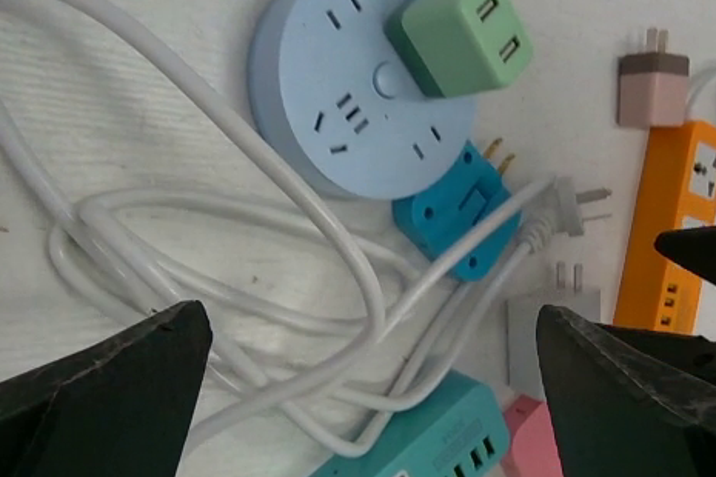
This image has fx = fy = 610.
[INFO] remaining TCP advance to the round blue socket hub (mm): 117
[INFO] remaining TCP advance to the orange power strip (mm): 211
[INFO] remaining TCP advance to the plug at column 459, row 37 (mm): 121
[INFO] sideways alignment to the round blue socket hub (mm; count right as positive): -18
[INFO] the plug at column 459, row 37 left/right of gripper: right
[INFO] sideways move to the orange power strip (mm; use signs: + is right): 194
